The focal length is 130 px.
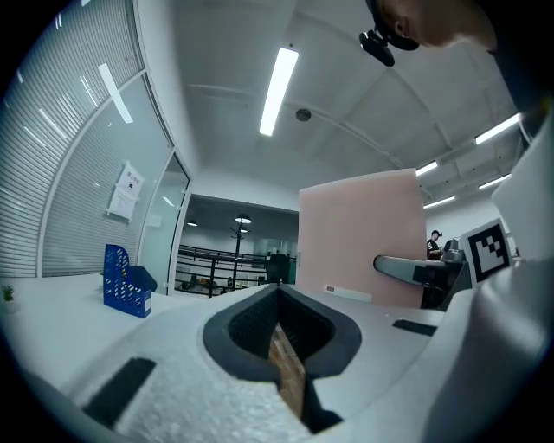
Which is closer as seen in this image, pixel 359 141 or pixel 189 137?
pixel 189 137

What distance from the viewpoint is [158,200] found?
4.706ft

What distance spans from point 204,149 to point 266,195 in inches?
69.85

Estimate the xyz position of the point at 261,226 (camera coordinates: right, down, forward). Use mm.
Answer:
(-676, 241, 5696)

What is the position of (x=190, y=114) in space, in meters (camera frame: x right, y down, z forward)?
(-1.355, -1.656, 1.464)

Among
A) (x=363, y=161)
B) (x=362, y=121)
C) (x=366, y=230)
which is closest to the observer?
(x=366, y=230)

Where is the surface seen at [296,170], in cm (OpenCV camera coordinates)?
(51.3, -135.7, 332.5)

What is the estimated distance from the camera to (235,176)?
2.819 meters

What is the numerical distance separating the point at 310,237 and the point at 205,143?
10.672 ft

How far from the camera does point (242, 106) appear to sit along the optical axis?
188.7cm

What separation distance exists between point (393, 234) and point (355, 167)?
4008 millimetres

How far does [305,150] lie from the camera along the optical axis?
9.801 feet

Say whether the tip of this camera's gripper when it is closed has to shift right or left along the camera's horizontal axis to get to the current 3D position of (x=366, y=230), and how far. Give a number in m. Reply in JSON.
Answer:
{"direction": "right", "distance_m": 0.143}

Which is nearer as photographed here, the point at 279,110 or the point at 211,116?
the point at 279,110

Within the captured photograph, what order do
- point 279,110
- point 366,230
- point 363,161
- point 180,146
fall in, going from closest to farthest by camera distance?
point 366,230 < point 279,110 < point 180,146 < point 363,161

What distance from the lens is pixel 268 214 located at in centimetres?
566.0

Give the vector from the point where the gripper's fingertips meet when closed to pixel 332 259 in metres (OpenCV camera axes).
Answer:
(0.096, 0.019, 0.119)

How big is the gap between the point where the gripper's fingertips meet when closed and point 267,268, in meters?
2.530

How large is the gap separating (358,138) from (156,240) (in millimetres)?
4261

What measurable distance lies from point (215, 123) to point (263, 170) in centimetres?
151.1

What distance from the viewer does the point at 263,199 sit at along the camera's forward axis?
287.7 centimetres

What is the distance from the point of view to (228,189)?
2.690 meters

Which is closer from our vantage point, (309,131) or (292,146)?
(309,131)

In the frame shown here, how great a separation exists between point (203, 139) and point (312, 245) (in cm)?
315.1

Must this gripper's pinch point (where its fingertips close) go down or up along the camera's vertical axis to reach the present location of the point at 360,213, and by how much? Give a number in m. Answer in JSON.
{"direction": "up", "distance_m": 0.067}

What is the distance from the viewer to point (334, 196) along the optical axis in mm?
242

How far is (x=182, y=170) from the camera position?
1.924 m
